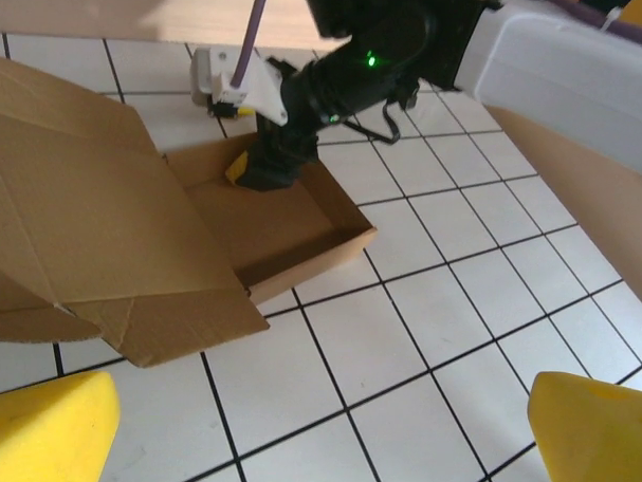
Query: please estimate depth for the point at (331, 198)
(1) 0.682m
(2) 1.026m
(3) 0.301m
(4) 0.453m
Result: 4
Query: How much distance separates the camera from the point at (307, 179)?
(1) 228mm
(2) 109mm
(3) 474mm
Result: 3
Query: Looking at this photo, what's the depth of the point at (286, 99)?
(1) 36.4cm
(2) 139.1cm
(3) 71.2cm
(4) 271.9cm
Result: 1
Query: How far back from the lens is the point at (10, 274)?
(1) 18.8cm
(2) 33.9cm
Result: 1
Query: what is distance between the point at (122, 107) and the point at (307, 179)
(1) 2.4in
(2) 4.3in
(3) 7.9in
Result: 3
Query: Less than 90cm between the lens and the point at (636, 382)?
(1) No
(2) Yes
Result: 2
